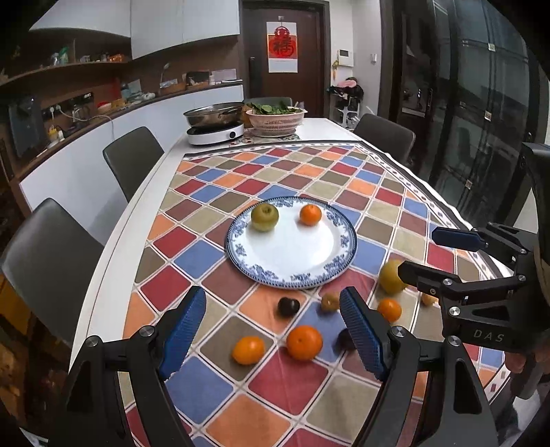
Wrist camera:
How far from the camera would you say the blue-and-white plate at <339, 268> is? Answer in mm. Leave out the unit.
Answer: 290
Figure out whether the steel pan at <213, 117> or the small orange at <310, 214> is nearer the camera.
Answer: small orange
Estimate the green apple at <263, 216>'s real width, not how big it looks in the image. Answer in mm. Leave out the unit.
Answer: 46
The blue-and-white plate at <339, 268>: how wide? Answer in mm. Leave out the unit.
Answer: 212
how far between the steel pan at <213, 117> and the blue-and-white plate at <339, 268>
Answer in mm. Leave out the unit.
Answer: 709
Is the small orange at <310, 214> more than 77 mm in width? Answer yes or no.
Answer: no
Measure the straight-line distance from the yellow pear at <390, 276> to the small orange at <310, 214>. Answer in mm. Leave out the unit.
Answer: 173
